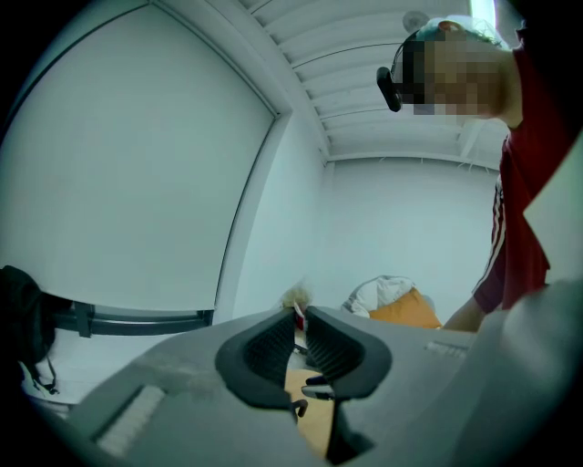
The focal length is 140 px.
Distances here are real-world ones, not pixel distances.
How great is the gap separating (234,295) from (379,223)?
5.304ft

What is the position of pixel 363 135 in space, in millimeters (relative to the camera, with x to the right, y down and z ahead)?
(924, -1328, 1466)

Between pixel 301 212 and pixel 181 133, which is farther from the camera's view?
pixel 301 212

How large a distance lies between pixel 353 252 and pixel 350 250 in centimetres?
4.7

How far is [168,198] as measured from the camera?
592 millimetres

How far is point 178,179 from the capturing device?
626 millimetres

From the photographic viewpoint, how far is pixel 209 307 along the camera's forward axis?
85.6cm

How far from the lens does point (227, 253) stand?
3.155ft

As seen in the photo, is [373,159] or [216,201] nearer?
[216,201]

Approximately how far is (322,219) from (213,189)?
1318 millimetres

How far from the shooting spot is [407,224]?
51.02 inches

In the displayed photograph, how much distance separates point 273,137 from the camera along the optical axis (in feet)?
3.637

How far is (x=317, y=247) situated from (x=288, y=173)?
955 mm

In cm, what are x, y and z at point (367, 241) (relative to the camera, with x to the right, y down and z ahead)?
(84.3, 6.5, 146.7)

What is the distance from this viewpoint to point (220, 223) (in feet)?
2.971

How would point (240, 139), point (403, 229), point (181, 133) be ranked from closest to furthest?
point (181, 133)
point (240, 139)
point (403, 229)

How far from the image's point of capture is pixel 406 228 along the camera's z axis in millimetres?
1293
